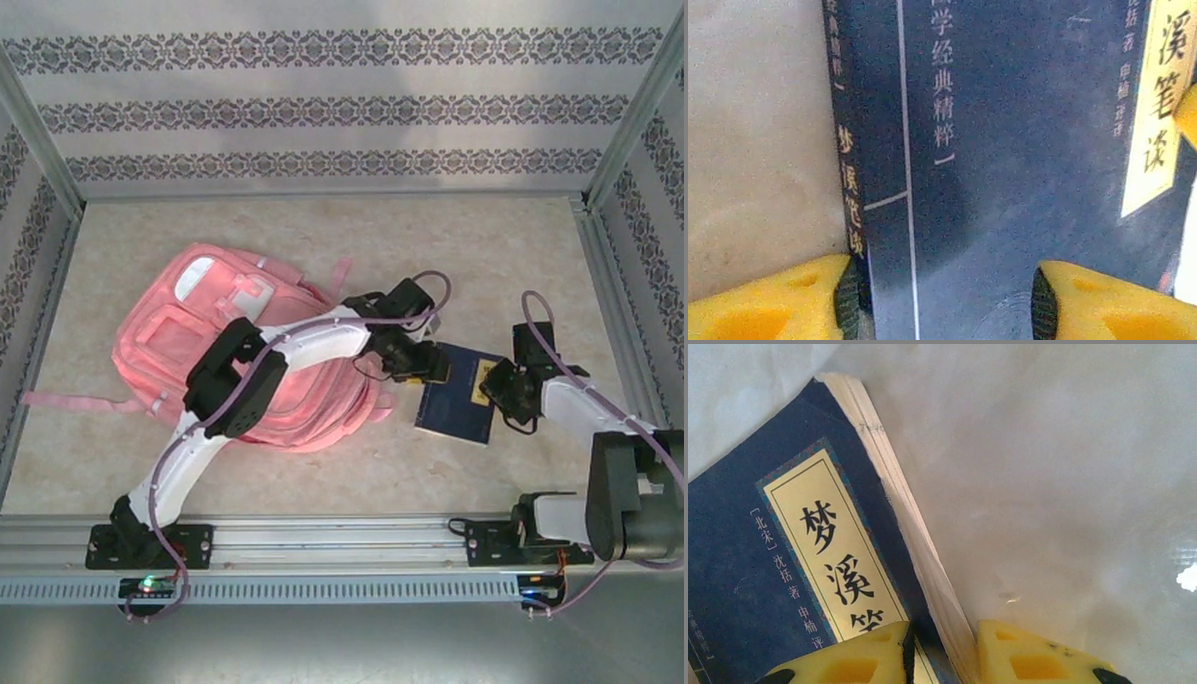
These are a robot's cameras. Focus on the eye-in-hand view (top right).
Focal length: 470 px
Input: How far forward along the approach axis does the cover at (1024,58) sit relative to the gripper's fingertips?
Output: about 24mm
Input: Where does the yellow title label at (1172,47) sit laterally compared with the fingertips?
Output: right 65mm
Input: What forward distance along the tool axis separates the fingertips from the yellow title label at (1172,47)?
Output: about 61mm
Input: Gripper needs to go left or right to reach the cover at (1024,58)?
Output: right
